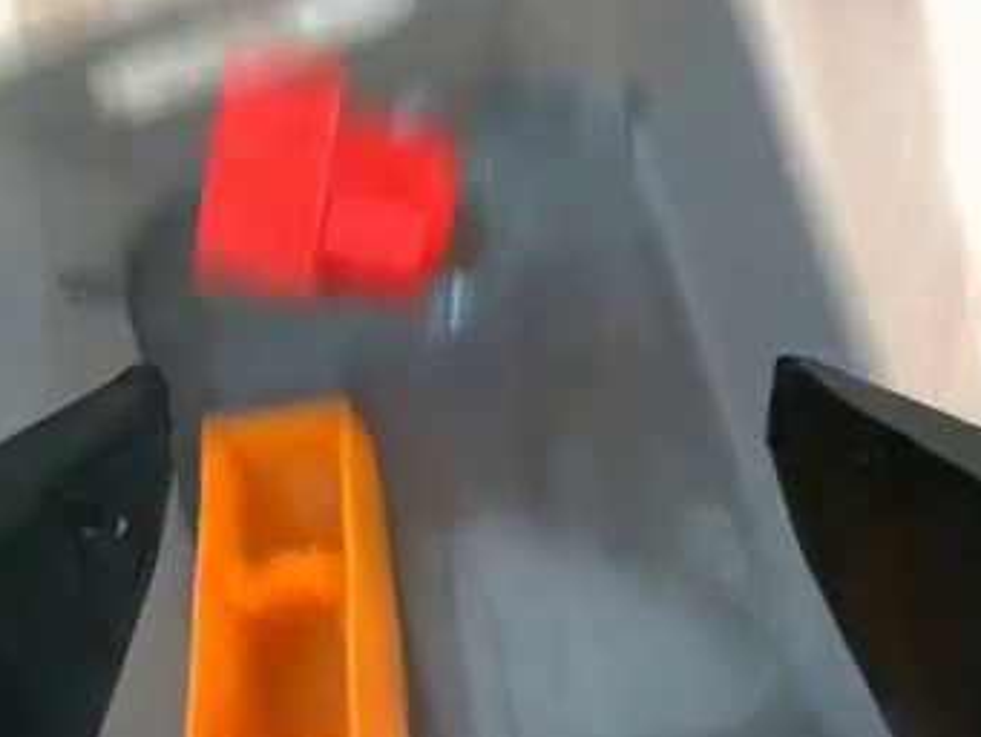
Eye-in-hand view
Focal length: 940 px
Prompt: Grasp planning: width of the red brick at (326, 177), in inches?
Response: 1.5 in

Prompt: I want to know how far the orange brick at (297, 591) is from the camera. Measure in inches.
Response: 6.9 in

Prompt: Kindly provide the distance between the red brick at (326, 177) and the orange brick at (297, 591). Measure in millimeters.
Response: 83 mm

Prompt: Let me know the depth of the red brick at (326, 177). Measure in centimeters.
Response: 14.3 cm

